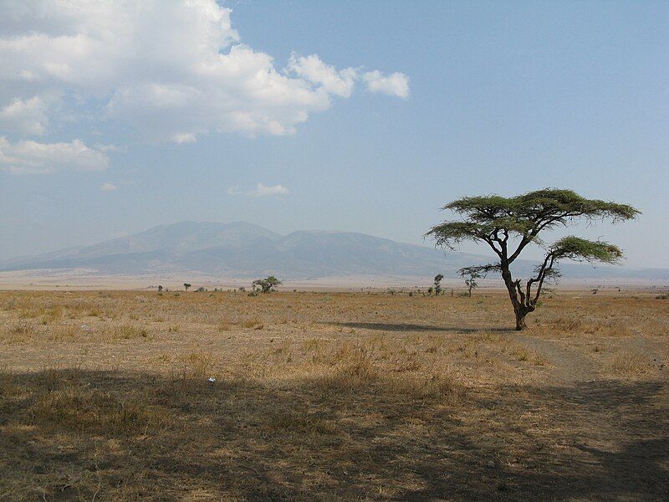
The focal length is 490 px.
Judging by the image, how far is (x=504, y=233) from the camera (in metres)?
26.4

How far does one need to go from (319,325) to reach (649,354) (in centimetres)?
1535

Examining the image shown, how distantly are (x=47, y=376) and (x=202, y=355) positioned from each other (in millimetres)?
4588

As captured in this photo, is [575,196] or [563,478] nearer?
[563,478]

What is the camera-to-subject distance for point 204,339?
19.7 m

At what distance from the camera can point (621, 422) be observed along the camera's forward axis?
9031mm

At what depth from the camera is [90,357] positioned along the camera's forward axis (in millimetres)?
14234

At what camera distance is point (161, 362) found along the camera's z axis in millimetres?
13781

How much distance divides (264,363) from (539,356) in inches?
356

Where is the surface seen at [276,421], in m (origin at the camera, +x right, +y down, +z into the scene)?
(-0.99, 2.91, 8.32)

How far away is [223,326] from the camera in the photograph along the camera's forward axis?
23.2 meters

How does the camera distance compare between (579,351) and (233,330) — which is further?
(233,330)

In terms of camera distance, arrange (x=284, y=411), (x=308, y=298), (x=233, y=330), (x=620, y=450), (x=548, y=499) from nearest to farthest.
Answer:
1. (x=548, y=499)
2. (x=620, y=450)
3. (x=284, y=411)
4. (x=233, y=330)
5. (x=308, y=298)

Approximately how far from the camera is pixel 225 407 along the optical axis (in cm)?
930

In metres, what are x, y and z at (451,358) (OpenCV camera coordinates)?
(3.80, 3.50, 15.86)

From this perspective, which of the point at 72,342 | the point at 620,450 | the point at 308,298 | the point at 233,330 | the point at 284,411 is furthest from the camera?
the point at 308,298

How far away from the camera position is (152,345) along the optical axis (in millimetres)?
17609

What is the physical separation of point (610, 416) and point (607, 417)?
12 cm

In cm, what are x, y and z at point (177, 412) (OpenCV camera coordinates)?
(-286, 293, 888)

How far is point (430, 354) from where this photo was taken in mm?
16594

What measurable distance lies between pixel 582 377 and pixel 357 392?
6.88 metres

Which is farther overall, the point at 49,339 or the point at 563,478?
the point at 49,339

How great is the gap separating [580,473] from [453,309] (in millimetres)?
38254
